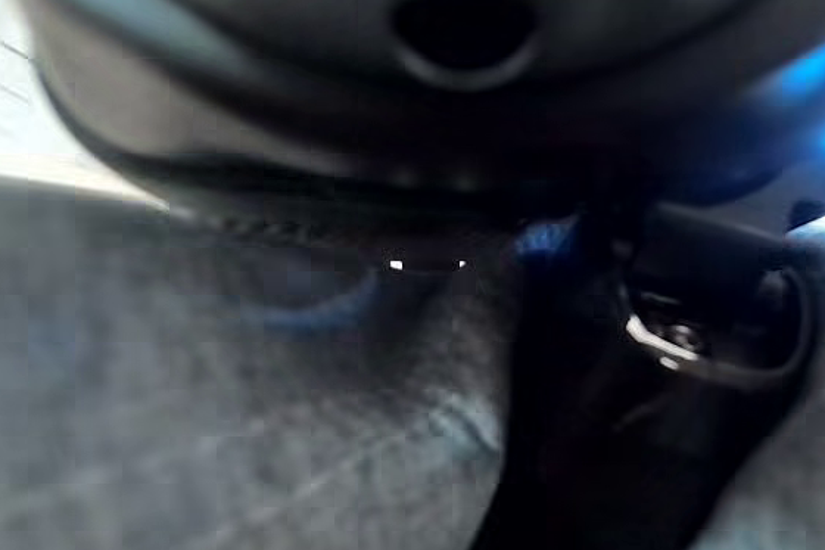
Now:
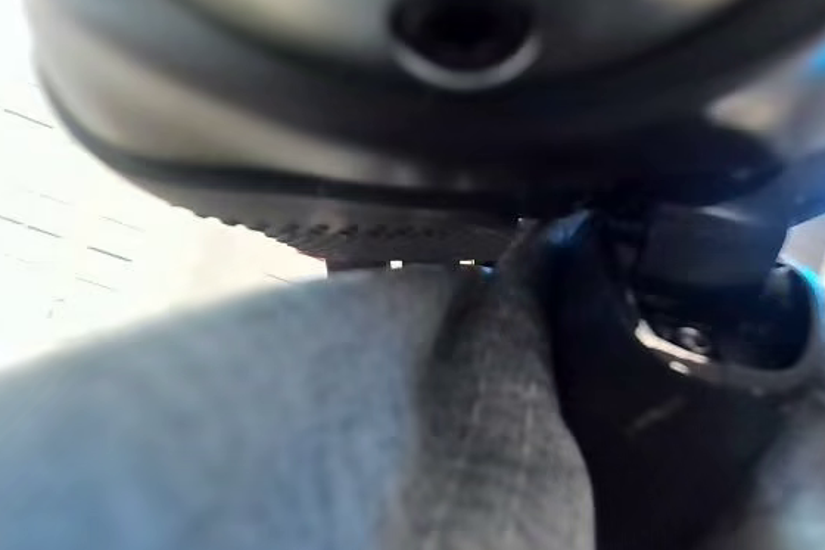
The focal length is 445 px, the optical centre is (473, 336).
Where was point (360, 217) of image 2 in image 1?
on the gripper
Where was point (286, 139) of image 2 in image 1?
moved
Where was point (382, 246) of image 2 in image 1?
moved
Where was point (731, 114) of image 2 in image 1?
moved
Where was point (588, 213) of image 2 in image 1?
on the gripper
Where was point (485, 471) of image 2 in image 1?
moved
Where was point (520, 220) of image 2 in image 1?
on the gripper
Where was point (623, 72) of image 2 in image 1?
on the gripper
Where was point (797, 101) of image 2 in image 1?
on the gripper
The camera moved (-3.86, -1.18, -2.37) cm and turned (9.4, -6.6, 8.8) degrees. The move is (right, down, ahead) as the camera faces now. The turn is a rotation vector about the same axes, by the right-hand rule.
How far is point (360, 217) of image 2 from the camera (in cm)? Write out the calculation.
In image 1: it moves with the camera, so can't triangulate
Depth: about 6.6 cm
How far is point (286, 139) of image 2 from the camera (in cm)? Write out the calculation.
In image 1: it moved, so can't triangulate
Depth: about 5.6 cm
